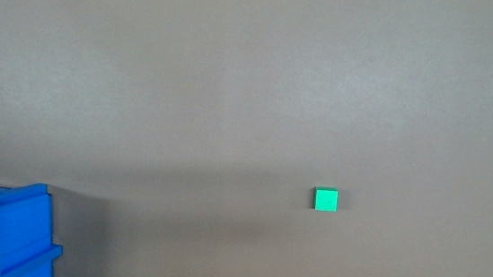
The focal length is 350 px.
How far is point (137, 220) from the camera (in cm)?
64.1
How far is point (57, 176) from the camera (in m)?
0.629
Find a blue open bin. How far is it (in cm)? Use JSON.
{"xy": [22, 254], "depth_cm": 57.5}
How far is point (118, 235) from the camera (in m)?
0.649
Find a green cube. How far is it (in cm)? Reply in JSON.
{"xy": [326, 199], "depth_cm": 58.9}
